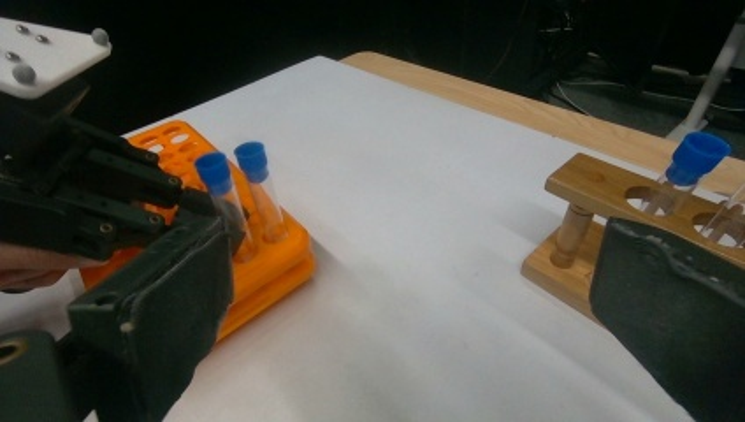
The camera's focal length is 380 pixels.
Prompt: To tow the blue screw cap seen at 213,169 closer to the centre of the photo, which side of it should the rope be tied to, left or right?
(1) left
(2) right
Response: 2

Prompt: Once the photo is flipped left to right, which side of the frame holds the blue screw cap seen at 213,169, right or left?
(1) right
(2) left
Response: 1

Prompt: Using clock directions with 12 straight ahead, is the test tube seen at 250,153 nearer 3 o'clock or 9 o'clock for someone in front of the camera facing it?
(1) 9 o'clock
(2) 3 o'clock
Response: 2

